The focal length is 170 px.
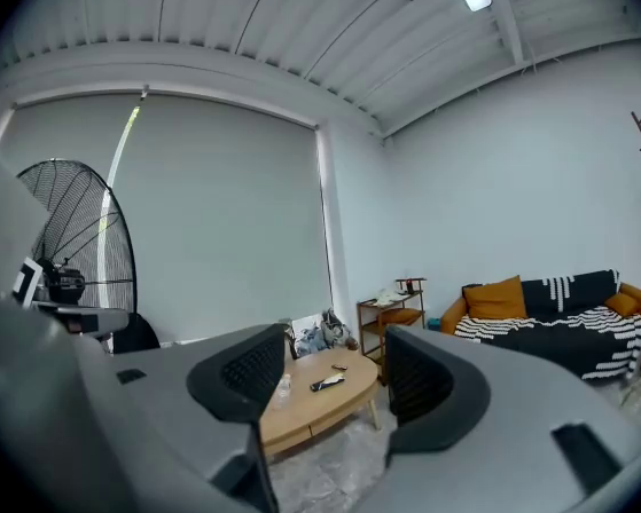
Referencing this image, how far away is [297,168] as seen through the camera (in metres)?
1.513

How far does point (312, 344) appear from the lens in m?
1.180

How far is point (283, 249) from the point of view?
1379 mm

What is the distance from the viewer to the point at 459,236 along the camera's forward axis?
4.976 ft

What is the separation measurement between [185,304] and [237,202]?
79.1cm

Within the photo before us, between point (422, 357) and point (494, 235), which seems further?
point (494, 235)

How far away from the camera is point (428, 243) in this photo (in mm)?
1798

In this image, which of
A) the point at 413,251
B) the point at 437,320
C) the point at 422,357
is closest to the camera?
the point at 422,357

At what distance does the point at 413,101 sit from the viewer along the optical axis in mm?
1535

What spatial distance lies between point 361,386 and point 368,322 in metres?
0.875

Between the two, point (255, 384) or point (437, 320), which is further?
point (437, 320)

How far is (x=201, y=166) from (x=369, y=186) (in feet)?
5.274

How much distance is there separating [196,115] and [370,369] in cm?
216.6

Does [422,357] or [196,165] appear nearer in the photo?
[422,357]

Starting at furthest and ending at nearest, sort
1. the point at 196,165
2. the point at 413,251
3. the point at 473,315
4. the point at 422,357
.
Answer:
the point at 413,251
the point at 473,315
the point at 196,165
the point at 422,357

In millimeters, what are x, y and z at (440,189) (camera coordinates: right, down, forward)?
(1363, -748, 1624)

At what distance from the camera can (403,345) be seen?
74 mm

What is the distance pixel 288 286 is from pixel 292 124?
1.624 metres

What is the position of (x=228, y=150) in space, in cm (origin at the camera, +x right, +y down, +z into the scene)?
(-74.6, -82.8, 116.4)

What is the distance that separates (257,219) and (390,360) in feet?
4.409

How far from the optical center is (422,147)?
1716 mm

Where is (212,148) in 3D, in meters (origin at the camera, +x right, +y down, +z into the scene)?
(-0.849, -0.817, 1.091)

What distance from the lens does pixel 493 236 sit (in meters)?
1.234
